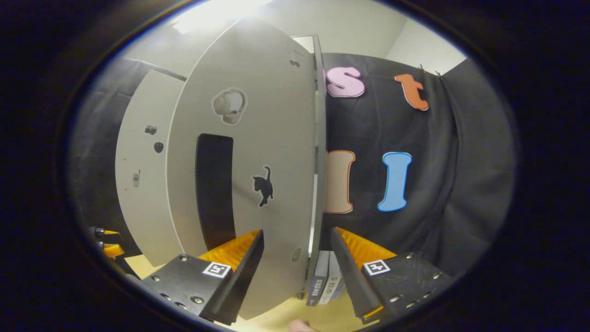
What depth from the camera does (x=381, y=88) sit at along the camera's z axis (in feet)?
1.717

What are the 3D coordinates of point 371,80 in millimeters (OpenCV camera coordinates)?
(376, -503, 533)

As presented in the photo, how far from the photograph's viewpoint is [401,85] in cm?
48.7

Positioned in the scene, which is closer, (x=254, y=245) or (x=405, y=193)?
(x=254, y=245)

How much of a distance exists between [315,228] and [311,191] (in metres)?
0.097

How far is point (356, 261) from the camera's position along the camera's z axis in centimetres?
7.3

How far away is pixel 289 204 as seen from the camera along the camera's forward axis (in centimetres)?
22.7

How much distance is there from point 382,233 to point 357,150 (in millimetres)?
493

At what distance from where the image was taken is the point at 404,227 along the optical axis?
0.553 meters

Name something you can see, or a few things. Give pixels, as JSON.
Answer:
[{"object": "black cloth wall", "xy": [438, 184]}]

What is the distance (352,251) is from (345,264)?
12 millimetres

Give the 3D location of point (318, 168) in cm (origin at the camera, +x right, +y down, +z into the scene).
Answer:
(4.5, -0.4, 28.4)

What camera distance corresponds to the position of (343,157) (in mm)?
603

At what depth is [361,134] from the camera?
22.66 inches

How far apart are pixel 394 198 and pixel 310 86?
629 millimetres

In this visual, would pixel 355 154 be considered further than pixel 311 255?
Yes

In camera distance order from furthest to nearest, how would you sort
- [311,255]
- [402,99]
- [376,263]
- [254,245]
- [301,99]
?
1. [402,99]
2. [311,255]
3. [301,99]
4. [254,245]
5. [376,263]

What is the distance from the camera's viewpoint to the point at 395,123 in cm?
52.9
